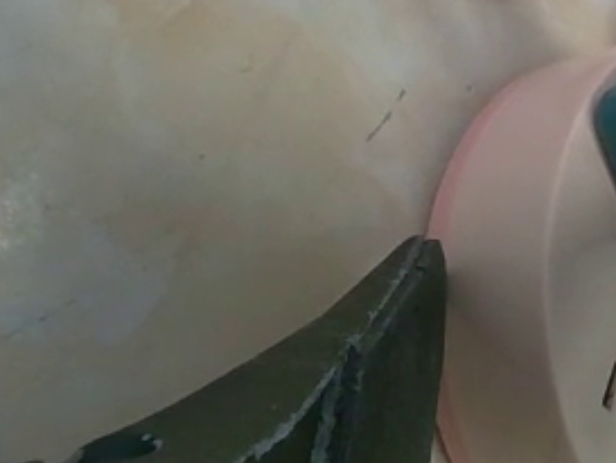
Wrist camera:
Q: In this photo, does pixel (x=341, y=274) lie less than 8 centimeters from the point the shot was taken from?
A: Nope.
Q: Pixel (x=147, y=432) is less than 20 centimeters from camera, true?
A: Yep.
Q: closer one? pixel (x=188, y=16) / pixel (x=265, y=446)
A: Pixel (x=265, y=446).
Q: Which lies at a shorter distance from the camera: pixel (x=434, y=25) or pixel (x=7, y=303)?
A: Pixel (x=7, y=303).
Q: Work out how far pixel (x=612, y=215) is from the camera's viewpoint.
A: 14.4 centimeters.
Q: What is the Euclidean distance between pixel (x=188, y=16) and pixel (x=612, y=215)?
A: 6.8 centimeters.
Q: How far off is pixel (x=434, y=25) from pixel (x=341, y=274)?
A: 4.8 centimeters.
